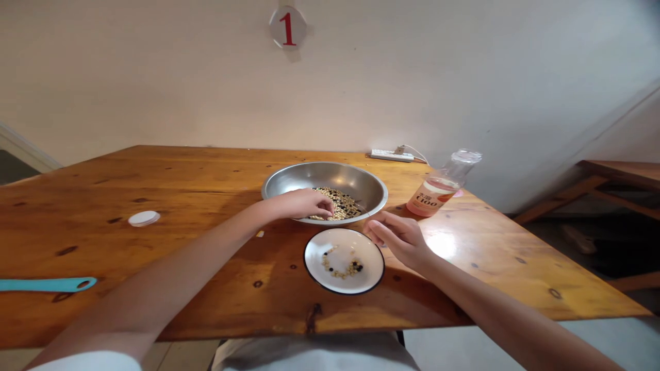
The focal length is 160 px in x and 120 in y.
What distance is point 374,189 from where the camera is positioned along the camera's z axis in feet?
1.198

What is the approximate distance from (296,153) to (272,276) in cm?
55.5

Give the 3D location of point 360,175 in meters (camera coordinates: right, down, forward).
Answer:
(0.086, -0.030, 0.369)

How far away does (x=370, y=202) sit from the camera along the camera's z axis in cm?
37.4

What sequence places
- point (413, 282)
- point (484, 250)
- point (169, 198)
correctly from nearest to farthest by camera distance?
point (413, 282) → point (484, 250) → point (169, 198)

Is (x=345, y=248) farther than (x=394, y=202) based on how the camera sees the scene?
No

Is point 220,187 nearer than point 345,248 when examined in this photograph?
No

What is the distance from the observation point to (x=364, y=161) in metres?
0.634

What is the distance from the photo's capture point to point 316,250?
10.03 inches

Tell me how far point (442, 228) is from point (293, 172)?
1.215 feet

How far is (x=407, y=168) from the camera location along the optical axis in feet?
1.997

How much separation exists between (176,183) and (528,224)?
2090 millimetres

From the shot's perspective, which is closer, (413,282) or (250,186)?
(413,282)

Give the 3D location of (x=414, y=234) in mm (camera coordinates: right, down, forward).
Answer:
(109, 78, 195)

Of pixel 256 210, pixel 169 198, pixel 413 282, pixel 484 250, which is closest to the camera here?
pixel 256 210

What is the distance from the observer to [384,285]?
0.771 ft

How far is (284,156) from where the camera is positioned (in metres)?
0.629

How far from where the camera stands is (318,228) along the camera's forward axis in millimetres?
305

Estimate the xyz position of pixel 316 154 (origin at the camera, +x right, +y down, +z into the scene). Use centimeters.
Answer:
(-2.9, -17.1, 66.5)

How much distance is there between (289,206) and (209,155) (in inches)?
22.10

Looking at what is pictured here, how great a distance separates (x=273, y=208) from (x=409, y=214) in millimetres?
322

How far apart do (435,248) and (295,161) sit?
520 mm

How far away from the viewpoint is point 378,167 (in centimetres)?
59.8
